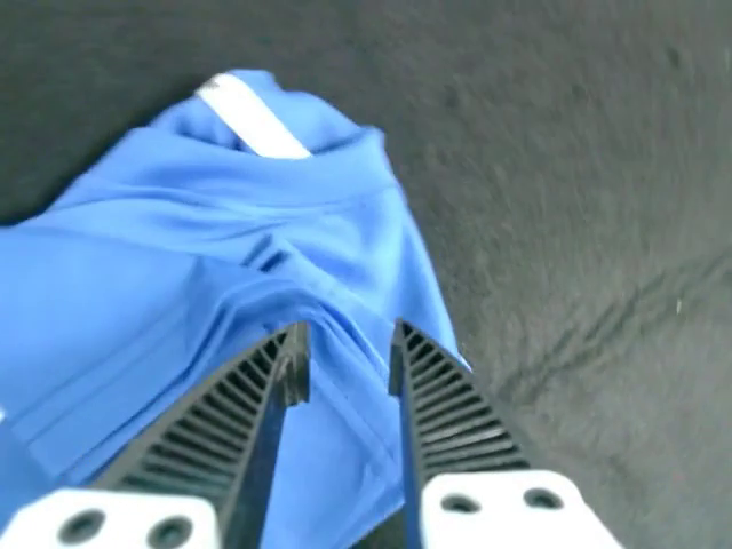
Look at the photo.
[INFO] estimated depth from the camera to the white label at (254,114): 18 centimeters.
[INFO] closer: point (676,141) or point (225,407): Point (225,407).
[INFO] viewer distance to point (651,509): 16 centimeters.
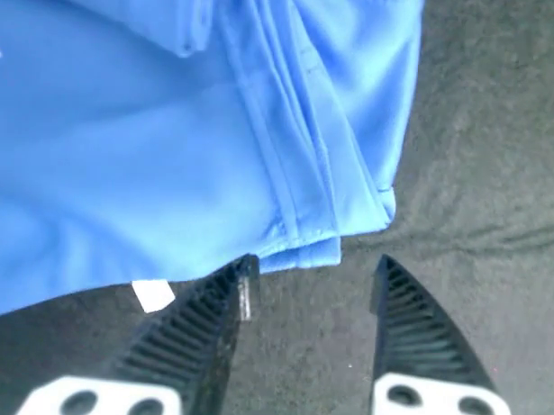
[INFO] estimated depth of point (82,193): 15 centimeters.
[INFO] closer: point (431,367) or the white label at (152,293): Point (431,367).
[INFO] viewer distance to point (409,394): 8 centimeters.
